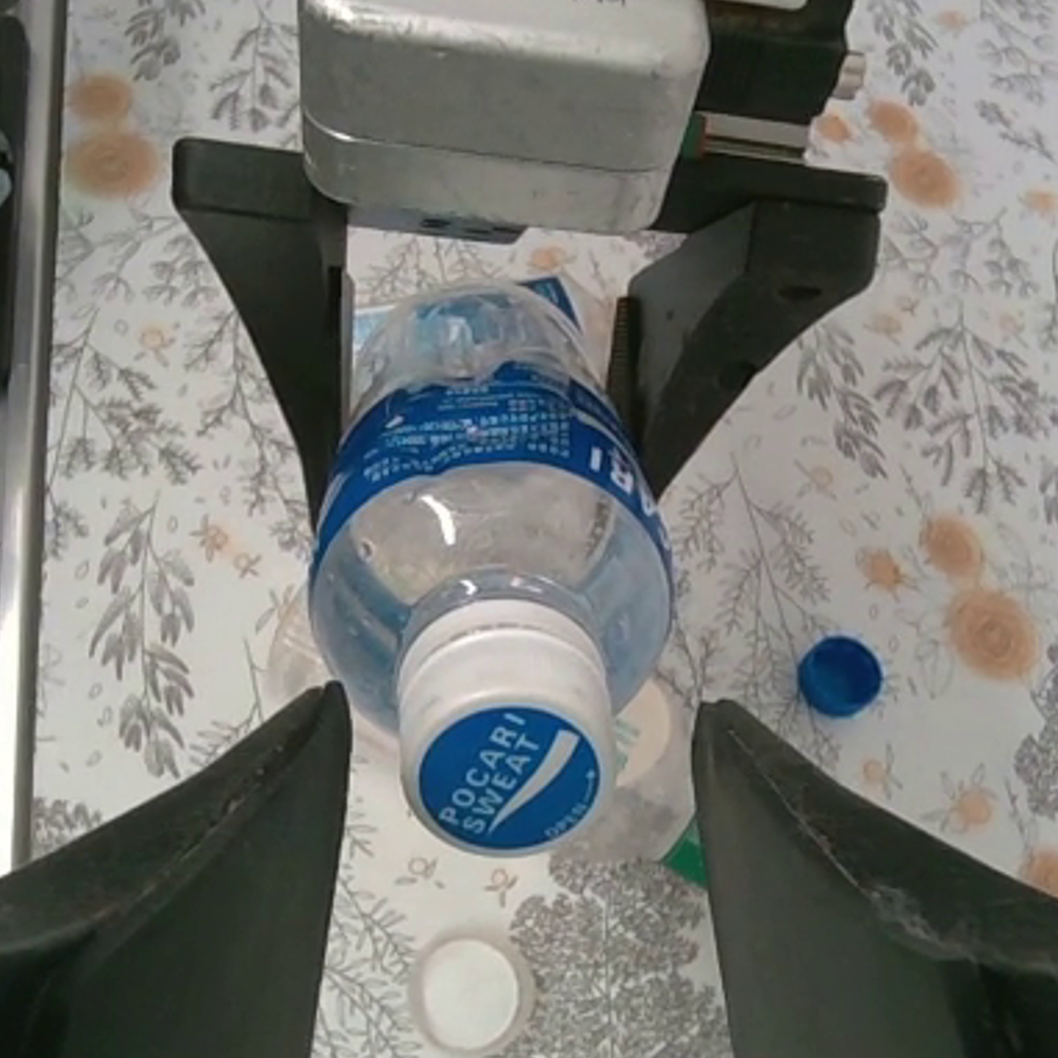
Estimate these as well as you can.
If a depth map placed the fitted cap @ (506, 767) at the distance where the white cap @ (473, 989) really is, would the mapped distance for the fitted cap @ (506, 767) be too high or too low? too high
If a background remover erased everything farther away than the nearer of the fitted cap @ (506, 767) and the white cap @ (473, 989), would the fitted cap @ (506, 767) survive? yes
